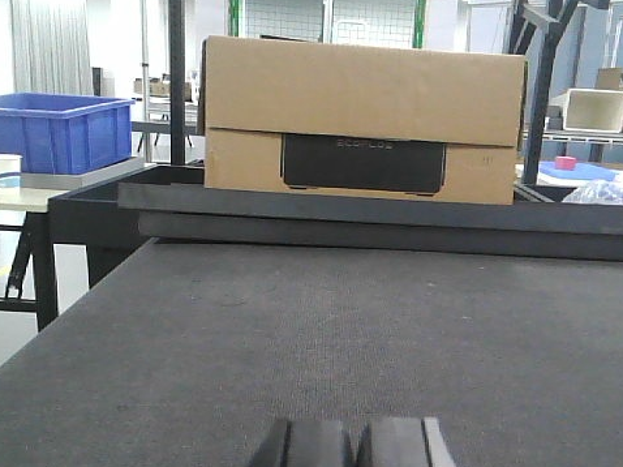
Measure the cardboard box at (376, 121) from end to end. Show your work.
True size ≈ 45.3 cm
Endpoints: (205, 111), (518, 131)
Size in the image = √((518 − 205)² + (131 − 111)²) = 314 px
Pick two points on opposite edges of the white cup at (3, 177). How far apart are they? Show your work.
True size ≈ 8.2 cm
Endpoints: (3, 154), (3, 193)
Size in the image = 193 − 154 = 39 px
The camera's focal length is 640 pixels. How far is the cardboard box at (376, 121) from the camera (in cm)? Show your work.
Depth = focal length × true size / size in the image = 640 × 45.3 / 314 = 92.3 cm
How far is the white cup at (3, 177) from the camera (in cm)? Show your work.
Depth = focal length × true size / size in the image = 640 × 8.2 / 39 = 134.6 cm
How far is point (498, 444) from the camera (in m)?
0.44
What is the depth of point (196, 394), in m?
0.49
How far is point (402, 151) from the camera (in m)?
0.93
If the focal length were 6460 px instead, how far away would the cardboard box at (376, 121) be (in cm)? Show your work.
Depth = focal length × true size / size in the image = 6460 × 45.3 / 314 = 932.0 cm
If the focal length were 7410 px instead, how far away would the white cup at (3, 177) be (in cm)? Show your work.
Depth = focal length × true size / size in the image = 7410 × 8.2 / 39 = 1558.0 cm
